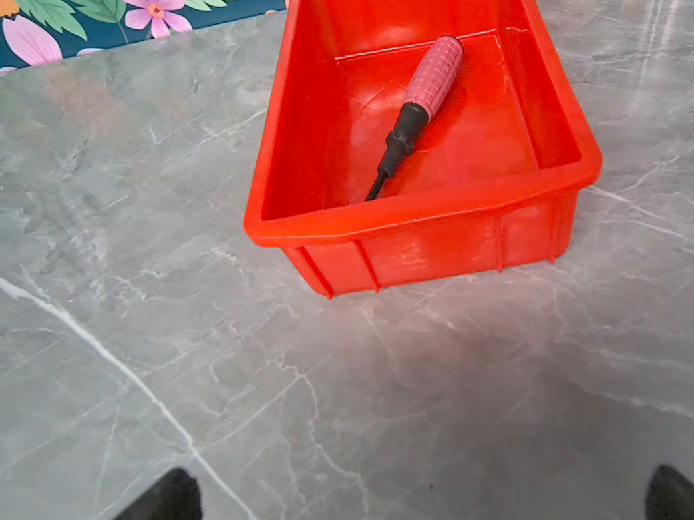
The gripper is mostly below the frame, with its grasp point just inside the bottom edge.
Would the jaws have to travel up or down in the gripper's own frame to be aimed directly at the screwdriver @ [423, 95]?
Move up.
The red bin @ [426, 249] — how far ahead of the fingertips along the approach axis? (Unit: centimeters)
Close to 10.3 cm.
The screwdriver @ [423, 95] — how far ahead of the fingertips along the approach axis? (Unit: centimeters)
Close to 19.6 cm.
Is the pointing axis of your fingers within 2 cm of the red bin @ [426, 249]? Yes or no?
Yes
